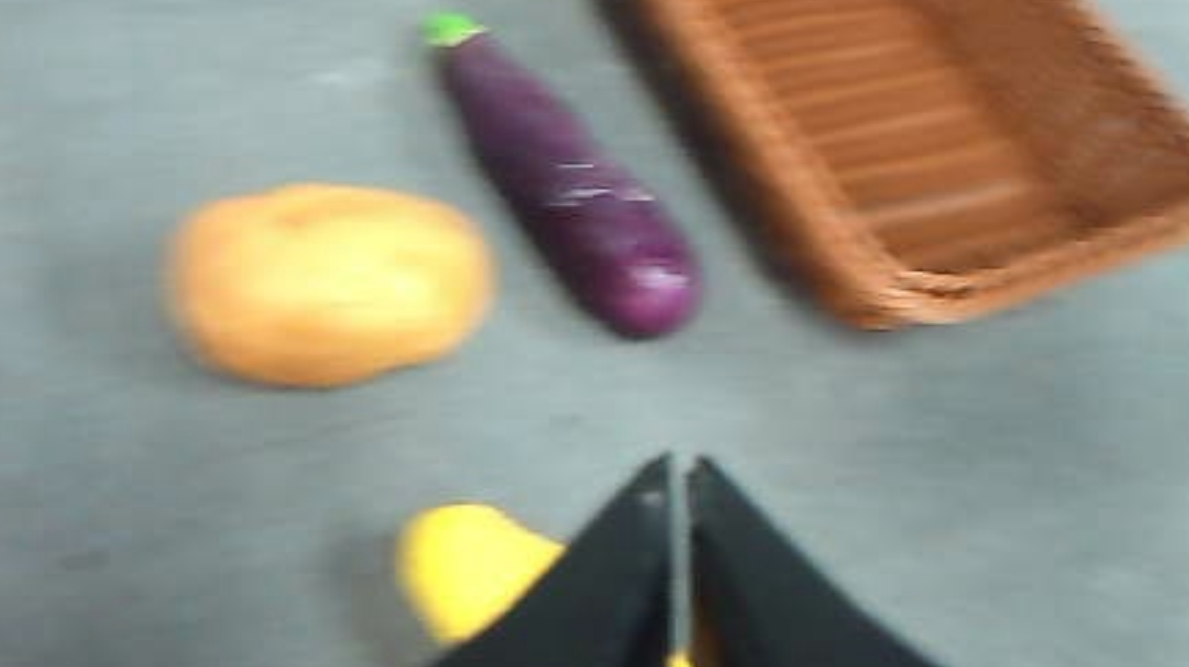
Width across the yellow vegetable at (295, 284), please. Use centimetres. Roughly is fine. Looks like 6cm.
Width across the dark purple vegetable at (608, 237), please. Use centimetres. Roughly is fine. Looks like 4cm.
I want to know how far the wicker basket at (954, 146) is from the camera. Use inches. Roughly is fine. It's about 21in away.
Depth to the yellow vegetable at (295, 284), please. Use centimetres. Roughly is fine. 35cm, roughly.
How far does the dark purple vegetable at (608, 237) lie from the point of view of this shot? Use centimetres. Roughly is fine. Maybe 41cm.
